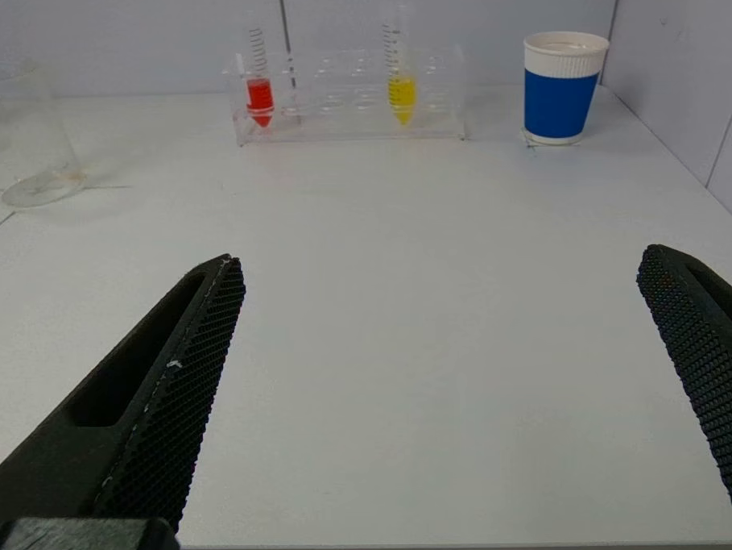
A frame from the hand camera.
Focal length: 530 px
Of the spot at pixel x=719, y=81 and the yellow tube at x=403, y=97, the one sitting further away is the yellow tube at x=403, y=97.
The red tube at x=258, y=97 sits 548 mm from the camera.
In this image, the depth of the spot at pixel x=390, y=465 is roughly 246 mm.
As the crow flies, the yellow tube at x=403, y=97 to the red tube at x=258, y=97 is 148 mm.
